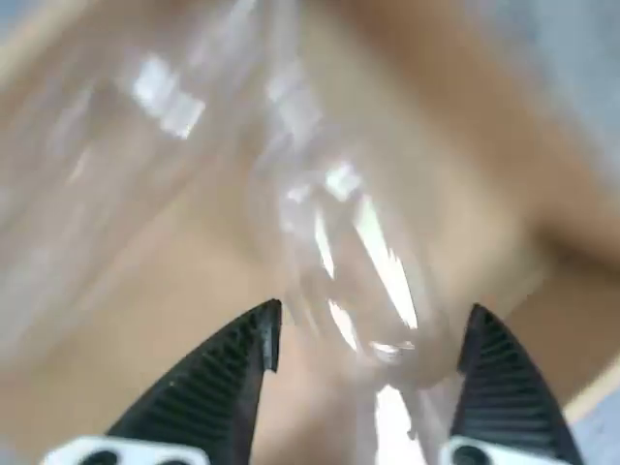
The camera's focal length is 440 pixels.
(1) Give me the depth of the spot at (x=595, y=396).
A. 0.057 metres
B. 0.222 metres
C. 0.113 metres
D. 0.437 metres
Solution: C. 0.113 metres
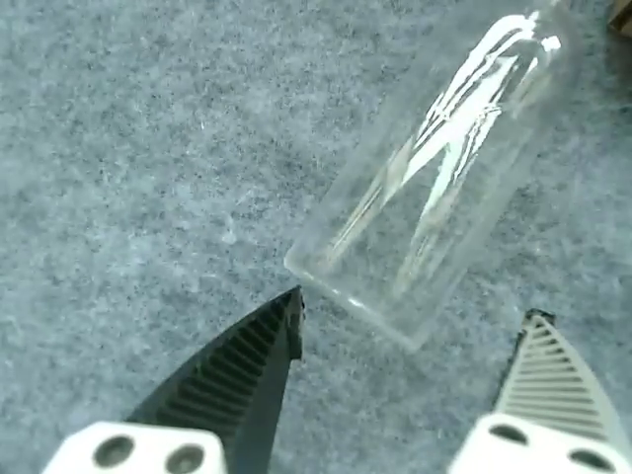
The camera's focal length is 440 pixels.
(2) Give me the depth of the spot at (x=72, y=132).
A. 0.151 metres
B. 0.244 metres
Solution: A. 0.151 metres
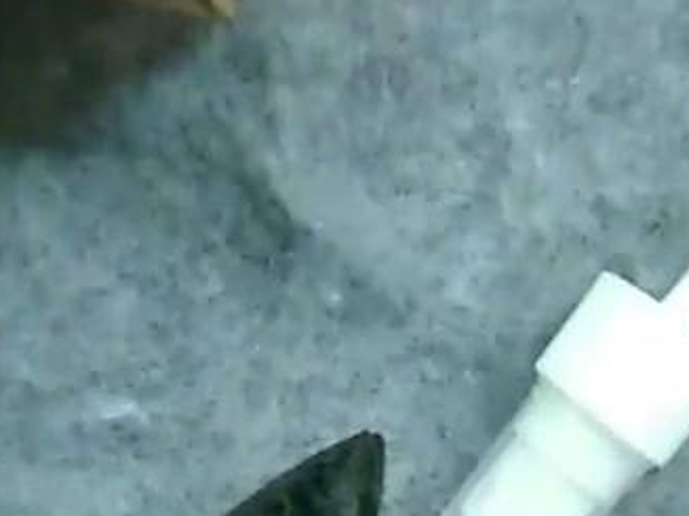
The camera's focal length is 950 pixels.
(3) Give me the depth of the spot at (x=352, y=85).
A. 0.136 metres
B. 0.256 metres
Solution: A. 0.136 metres
